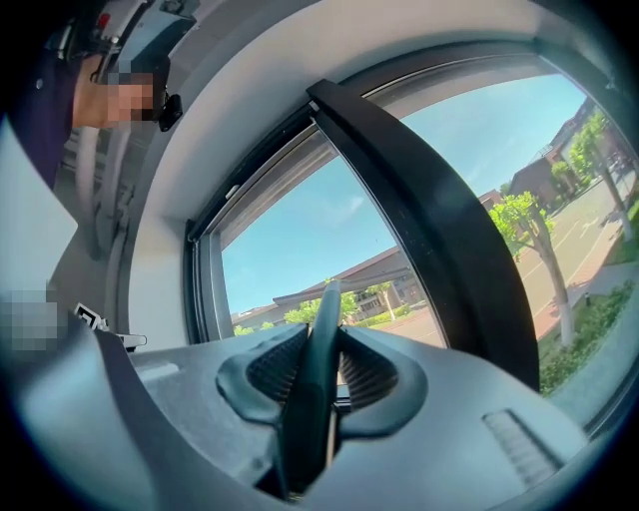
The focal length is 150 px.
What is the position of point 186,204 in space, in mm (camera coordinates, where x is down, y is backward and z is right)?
(-226, -535, -616)

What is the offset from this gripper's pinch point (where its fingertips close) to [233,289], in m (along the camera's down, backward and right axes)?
(0.084, -0.409, -0.327)

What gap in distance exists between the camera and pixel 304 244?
1.261ft

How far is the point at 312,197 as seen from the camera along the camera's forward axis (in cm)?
38.4

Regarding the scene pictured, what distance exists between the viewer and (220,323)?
490 millimetres

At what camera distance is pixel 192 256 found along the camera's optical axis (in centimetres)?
54.4

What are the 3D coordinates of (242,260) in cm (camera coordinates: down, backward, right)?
(2.6, -50.6, -28.6)

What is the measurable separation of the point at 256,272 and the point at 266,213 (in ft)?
0.647

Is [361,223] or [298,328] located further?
[361,223]

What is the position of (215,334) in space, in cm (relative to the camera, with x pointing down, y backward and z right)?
(30.1, -45.4, -39.6)

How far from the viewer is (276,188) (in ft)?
1.479

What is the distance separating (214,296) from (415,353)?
0.673 m

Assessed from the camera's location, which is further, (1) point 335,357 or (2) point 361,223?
(2) point 361,223

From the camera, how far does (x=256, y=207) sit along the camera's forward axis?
1.607 feet

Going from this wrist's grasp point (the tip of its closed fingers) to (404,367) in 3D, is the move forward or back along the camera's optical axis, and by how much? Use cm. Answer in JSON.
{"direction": "back", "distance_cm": 5.7}

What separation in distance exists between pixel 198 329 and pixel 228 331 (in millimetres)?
124

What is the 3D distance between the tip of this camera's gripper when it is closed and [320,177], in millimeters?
371

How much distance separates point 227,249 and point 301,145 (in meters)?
0.474

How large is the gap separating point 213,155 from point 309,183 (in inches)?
15.23

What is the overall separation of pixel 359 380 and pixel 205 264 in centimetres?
69.4

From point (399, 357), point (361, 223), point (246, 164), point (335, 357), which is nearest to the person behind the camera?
point (399, 357)

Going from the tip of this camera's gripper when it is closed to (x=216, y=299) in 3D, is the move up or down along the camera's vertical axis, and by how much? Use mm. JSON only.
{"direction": "down", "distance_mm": 132}

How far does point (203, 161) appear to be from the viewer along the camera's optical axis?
417 mm

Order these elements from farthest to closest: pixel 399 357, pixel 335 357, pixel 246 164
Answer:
1. pixel 246 164
2. pixel 335 357
3. pixel 399 357

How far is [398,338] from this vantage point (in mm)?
77

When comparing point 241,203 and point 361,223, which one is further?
point 241,203

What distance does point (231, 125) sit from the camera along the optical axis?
354mm
